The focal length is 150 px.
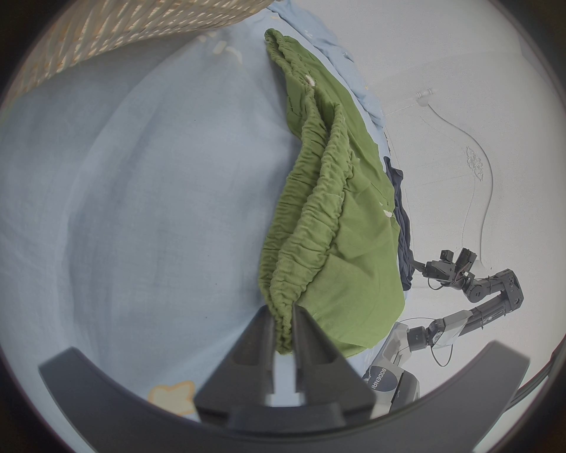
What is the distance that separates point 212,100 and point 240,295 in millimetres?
121

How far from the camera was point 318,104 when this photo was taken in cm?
12.0

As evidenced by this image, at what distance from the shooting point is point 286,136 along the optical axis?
0.122 m

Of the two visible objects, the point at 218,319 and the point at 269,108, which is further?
the point at 269,108

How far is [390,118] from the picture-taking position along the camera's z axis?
2.972 ft

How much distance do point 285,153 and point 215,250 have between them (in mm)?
92

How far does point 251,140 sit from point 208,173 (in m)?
0.042

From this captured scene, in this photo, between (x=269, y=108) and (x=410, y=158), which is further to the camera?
(x=410, y=158)

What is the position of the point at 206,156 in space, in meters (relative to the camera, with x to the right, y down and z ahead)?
(-0.041, -0.038, 0.073)

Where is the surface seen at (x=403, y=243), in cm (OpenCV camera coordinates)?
(46.5, 6.3, 49.4)

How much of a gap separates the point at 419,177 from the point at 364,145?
952mm

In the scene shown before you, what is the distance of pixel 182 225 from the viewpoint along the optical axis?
0.203ft

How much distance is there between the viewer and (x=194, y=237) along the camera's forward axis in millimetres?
65

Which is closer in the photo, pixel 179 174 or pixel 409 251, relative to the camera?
pixel 179 174

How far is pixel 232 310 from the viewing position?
2.82 inches

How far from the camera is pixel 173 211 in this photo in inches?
2.35

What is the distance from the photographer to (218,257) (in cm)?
7.2

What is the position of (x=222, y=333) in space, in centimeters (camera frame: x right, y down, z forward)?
(-3.1, 5.4, 6.5)

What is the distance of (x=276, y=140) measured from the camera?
0.113m

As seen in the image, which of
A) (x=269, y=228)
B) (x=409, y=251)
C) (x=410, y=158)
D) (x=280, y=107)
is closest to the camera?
(x=269, y=228)

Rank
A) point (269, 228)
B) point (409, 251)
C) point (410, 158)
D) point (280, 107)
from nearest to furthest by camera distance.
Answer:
point (269, 228)
point (280, 107)
point (409, 251)
point (410, 158)

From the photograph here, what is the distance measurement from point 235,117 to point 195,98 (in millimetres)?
29

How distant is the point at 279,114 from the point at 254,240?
4.50 inches
